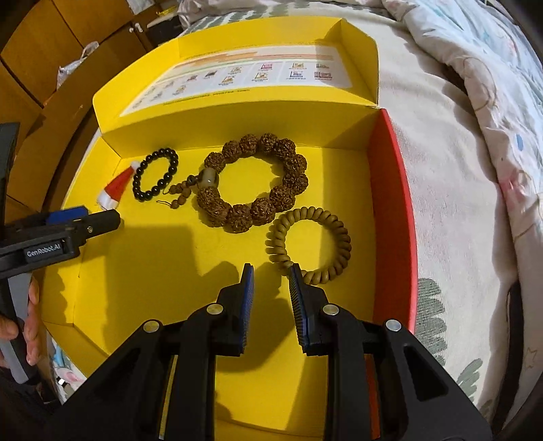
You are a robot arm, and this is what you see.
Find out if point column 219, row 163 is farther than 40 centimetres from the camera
no
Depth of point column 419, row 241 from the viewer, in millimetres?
138 millimetres
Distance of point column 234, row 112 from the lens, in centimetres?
16.6 centimetres
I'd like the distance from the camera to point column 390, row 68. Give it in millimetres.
204 millimetres
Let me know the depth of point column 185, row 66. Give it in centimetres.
26.1 centimetres
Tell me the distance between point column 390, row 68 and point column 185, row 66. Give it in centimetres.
31.8 centimetres
